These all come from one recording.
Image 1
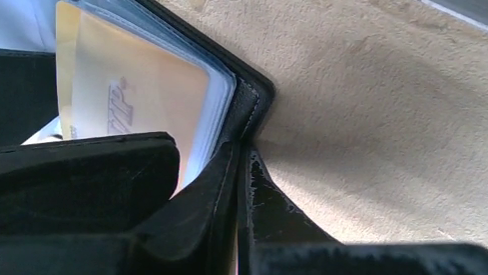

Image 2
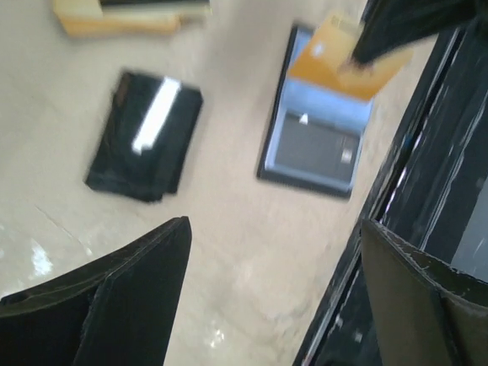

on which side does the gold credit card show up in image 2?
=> right
